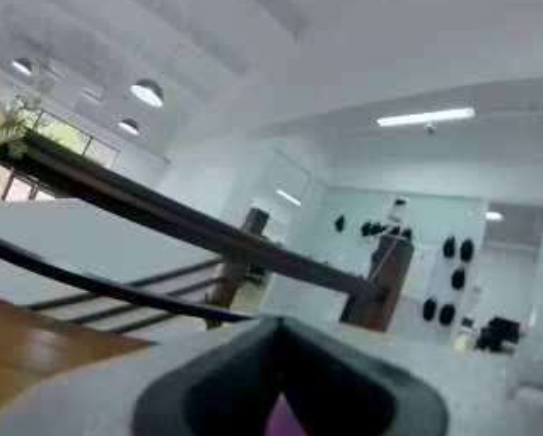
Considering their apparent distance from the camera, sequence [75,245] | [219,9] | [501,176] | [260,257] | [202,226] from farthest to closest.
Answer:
[219,9] → [501,176] → [75,245] → [260,257] → [202,226]

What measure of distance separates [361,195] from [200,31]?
380.8 centimetres

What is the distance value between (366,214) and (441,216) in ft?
3.871

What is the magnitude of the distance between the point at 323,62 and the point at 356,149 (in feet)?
7.425

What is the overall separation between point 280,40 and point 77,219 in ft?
11.515

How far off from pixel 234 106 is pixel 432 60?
9.620 feet

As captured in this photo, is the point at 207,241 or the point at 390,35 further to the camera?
the point at 390,35

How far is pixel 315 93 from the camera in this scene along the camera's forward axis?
2343 mm

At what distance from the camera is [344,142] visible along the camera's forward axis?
4.697m

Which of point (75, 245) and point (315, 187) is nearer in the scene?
point (75, 245)

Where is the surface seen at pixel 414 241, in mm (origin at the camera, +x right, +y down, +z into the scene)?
(1952, 351, 3304)

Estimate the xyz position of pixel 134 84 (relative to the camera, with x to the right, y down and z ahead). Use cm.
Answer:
(-201.9, -192.9, 319.7)

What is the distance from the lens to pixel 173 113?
5297mm

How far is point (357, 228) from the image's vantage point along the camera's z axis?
13.299 ft

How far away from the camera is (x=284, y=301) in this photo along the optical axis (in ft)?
12.840

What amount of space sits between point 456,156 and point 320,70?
87.62 inches

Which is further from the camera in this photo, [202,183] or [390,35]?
[202,183]

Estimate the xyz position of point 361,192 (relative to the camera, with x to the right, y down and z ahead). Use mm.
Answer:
(1520, -422, 4226)

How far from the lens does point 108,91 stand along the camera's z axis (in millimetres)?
4768

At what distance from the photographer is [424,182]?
10.878 feet

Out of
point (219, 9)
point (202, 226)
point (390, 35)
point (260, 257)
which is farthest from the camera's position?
point (219, 9)

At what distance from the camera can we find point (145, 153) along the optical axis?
232.30 inches

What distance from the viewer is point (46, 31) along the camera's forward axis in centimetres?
350.2
